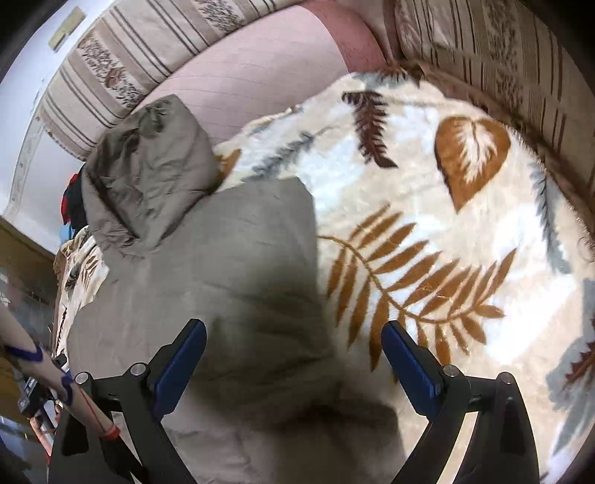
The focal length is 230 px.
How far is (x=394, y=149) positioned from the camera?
219 mm

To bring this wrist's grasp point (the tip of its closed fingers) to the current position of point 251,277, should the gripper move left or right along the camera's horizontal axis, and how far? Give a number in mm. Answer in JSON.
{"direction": "left", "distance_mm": 36}

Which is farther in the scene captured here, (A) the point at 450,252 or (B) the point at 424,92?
(B) the point at 424,92

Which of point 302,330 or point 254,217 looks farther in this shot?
point 254,217

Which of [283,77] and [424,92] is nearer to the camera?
[424,92]

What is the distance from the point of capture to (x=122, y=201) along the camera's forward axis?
0.31 m

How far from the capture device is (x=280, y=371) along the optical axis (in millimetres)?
150

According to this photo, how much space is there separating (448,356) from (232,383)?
164mm

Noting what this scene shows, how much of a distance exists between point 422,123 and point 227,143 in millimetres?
332

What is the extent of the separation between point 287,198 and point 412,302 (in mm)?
142

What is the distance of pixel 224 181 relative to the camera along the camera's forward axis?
1.040ft

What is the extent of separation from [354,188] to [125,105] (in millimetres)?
550

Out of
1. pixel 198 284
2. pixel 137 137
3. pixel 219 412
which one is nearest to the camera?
pixel 219 412

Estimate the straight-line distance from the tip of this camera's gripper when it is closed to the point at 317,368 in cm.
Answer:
5.2

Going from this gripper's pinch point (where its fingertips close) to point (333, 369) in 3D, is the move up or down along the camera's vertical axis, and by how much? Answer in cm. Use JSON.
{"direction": "down", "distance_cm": 4.6}

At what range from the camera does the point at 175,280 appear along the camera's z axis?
23.1 cm

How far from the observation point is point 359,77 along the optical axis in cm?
31.3

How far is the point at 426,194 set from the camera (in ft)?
0.62

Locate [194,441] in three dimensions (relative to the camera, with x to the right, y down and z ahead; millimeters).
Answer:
(-87, 162, 138)

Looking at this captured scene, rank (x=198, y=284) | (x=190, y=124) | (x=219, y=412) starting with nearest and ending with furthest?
1. (x=219, y=412)
2. (x=198, y=284)
3. (x=190, y=124)

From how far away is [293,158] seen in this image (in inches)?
10.82

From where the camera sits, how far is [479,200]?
6.33 inches

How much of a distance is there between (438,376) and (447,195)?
0.18 m

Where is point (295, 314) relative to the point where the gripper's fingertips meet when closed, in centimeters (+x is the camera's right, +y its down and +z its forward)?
(0.0, 0.7, 4.1)

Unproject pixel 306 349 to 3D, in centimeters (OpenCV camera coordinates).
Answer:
(0.9, 6.8, 15.7)

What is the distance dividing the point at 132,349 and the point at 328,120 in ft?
1.35

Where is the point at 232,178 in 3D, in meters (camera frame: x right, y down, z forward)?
(-0.090, -0.114, 0.312)
